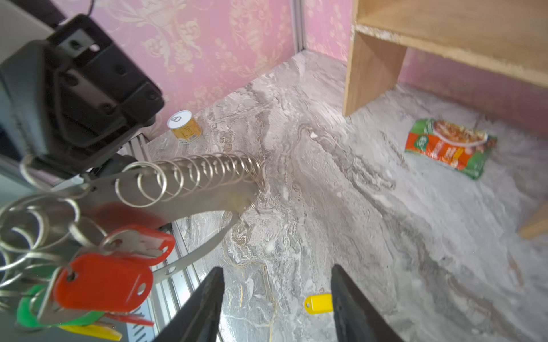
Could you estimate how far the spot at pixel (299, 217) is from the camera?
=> 38.8 cm.
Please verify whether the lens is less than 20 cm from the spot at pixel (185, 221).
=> No.
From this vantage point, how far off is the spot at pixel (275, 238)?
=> 37.2 cm.
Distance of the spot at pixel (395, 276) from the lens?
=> 30.4 cm.
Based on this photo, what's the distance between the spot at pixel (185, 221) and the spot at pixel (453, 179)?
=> 56.1 cm.
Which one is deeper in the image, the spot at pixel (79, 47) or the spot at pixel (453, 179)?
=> The spot at pixel (453, 179).
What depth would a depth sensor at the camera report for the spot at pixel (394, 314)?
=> 27.8 cm.
